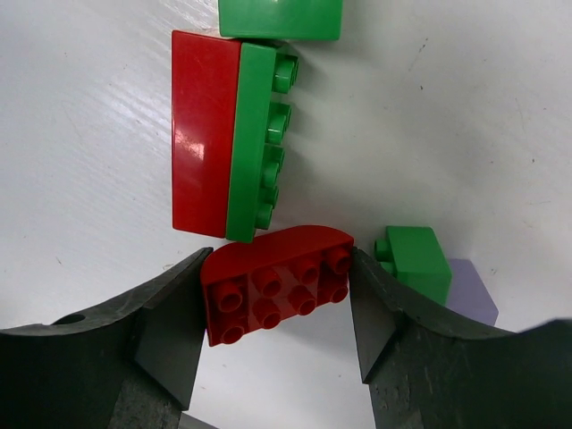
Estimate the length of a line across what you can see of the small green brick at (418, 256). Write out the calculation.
True size ≈ 2.9 cm
Endpoints: (385, 237), (452, 276)
Apparent size = √((452 − 385)² + (276 − 237)²) = 78 px
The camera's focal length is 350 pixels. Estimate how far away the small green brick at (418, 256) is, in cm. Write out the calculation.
Distance from the camera = focal length × true size ÷ apparent size = 350 × 2.9 ÷ 78 = 13.0 cm
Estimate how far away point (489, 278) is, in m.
0.153
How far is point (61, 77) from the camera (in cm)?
13.0
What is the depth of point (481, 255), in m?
0.149
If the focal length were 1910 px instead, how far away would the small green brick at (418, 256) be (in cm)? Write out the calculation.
Distance from the camera = focal length × true size ÷ apparent size = 1910 × 2.9 ÷ 78 = 71.0 cm
